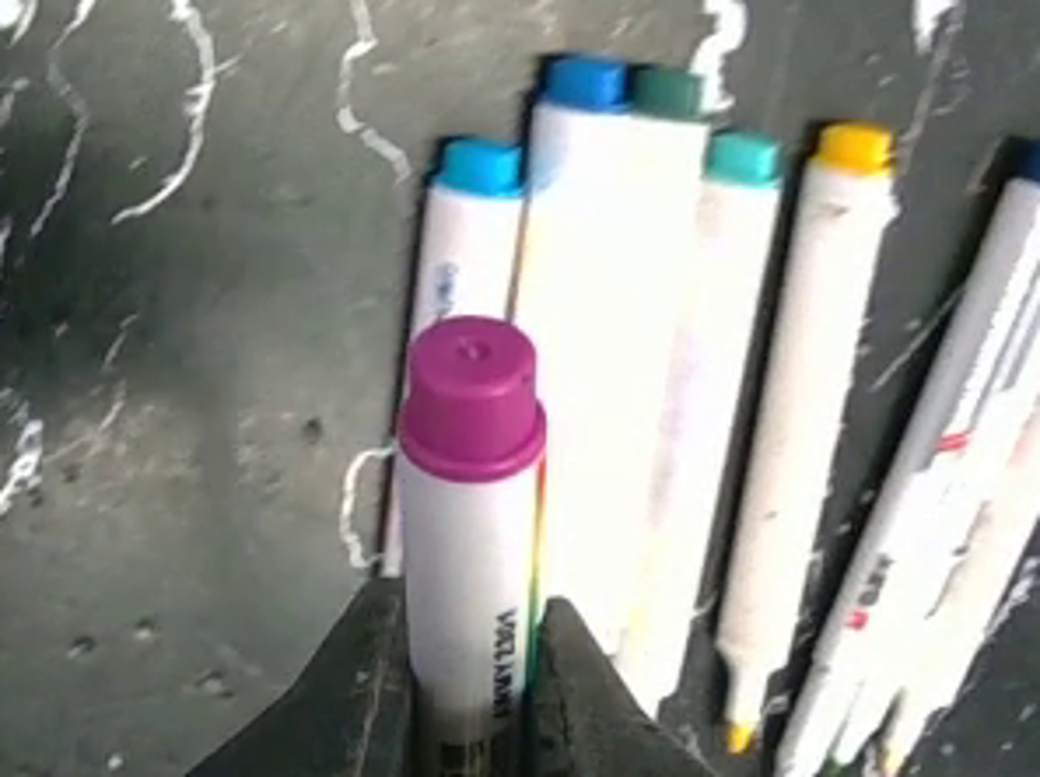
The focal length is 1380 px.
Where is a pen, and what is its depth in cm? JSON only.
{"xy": [849, 201], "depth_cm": 21.3}
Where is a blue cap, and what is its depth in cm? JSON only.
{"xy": [474, 166], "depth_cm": 19.0}
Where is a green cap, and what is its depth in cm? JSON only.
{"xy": [663, 92], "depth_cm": 19.9}
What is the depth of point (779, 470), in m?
0.229
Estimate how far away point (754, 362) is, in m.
0.228
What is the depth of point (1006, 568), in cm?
25.3
